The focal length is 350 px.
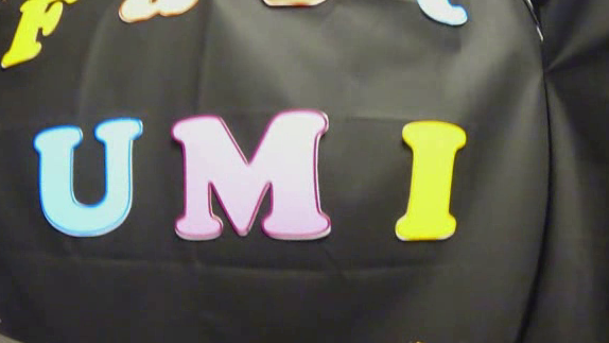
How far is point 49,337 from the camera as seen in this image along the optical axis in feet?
2.307

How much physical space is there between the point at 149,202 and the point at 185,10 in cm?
56.2

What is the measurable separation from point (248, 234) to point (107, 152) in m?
0.411

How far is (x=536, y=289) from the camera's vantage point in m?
0.740

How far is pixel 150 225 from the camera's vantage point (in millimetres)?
740

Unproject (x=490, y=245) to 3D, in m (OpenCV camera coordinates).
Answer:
(0.459, 0.199, 0.751)

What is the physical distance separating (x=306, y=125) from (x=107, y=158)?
477 millimetres

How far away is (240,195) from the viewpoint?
0.754m

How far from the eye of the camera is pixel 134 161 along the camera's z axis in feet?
2.449

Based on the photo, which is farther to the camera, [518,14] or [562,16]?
[518,14]

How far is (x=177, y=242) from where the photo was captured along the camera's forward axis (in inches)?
29.15

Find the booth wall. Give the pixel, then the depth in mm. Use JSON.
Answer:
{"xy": [276, 306], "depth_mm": 738}

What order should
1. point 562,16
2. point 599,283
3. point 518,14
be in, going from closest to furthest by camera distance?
1. point 599,283
2. point 562,16
3. point 518,14

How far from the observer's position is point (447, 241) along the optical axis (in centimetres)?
75.8

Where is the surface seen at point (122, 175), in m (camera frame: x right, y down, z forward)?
(-0.426, -0.001, 0.739)

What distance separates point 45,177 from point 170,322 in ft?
1.760

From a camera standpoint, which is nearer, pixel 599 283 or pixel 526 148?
pixel 599 283

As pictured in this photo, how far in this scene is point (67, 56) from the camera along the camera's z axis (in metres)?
0.746
